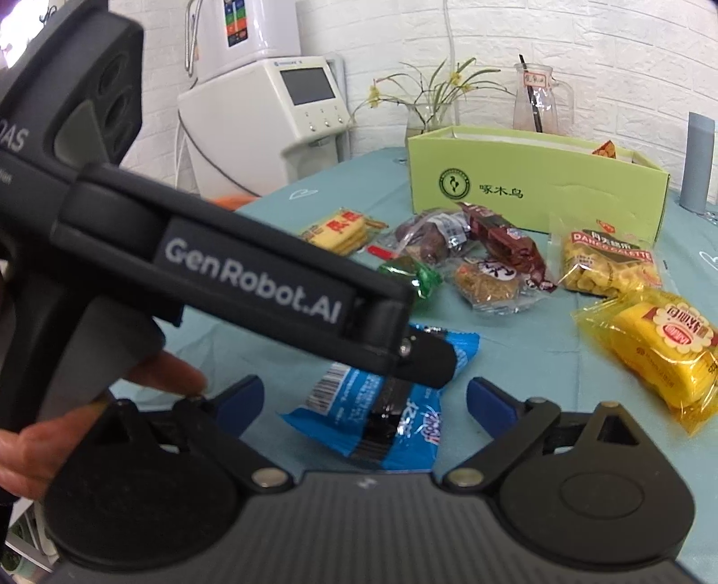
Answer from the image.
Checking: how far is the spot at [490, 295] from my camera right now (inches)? Its depth is about 8.1 inches.
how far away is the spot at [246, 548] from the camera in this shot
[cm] Maybe 3.7 centimetres.
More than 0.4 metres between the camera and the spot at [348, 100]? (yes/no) Yes.
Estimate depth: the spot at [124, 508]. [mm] 37 millimetres from the camera.
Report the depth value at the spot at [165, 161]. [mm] The spot at [165, 161] sits about 869 millimetres away.
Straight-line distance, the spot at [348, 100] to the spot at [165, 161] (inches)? Just about 24.3 inches.
